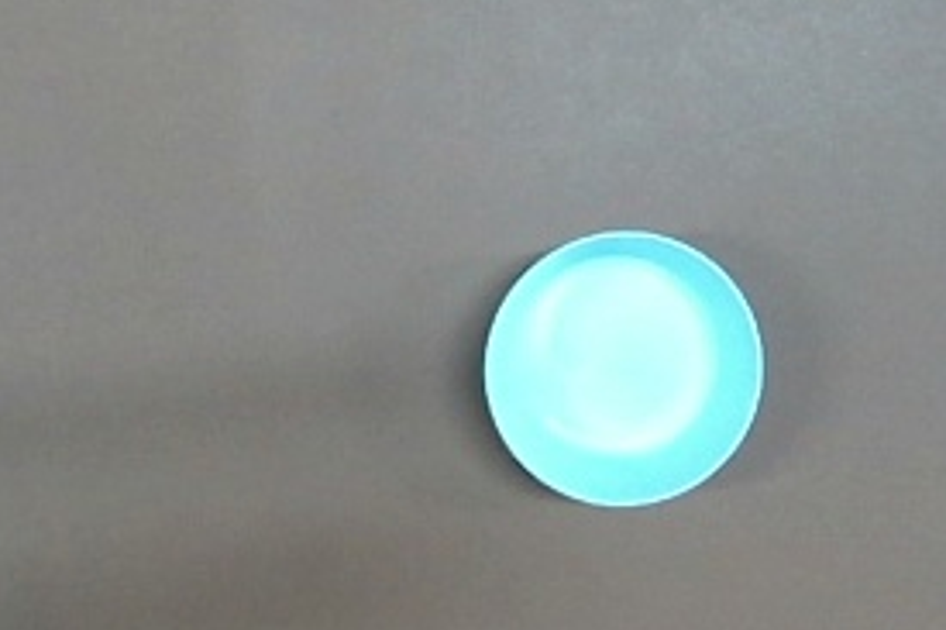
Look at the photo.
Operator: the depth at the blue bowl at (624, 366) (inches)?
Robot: roughly 23.8 inches
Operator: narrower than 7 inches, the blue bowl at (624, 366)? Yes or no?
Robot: yes
